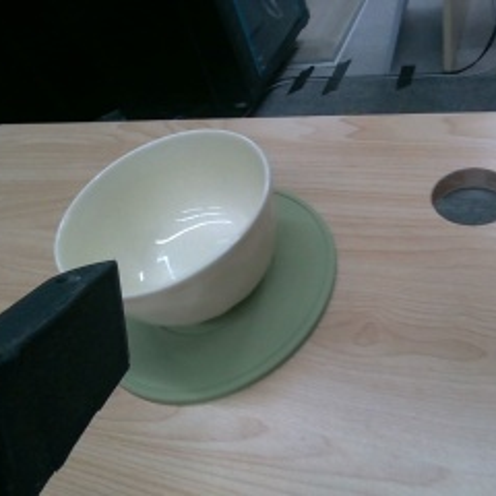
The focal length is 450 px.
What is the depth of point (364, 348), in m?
0.231
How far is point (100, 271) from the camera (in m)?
0.081
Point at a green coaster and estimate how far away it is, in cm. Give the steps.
Position in the image: (199, 362)
Edge pixels: (143, 396), (330, 233)
Size in pixels = √((330 - 143)² + (396 - 233)²) = 248 px
True size ≈ 14.1 cm
Distance = focal length × true size / size in pixels = 450 × 14.1 / 248 = 25.6 cm
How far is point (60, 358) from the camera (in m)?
0.068
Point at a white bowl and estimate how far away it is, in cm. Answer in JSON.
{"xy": [172, 215], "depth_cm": 30.5}
